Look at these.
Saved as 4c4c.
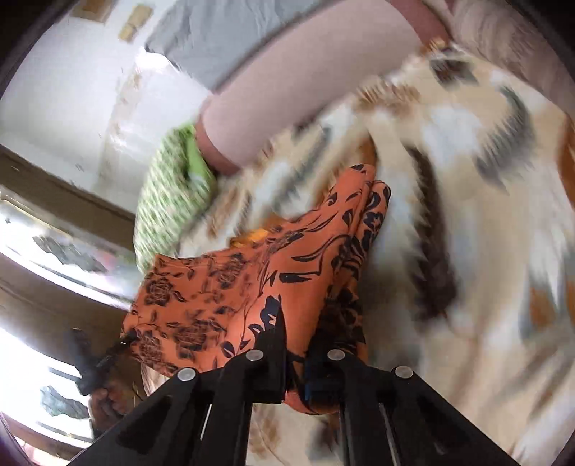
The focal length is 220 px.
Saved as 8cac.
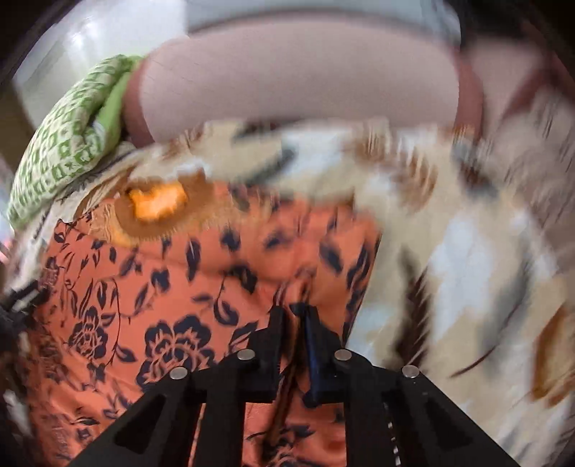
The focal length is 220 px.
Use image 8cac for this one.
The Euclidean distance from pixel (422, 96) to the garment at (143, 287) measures 48.9 centimeters.
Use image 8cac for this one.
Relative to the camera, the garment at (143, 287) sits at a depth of 17.3 centimeters.
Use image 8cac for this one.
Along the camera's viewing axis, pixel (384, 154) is 24.6 centimeters out.
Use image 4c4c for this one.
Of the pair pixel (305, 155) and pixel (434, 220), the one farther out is pixel (305, 155).
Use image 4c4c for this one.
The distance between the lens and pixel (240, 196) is 52.0 centimeters.
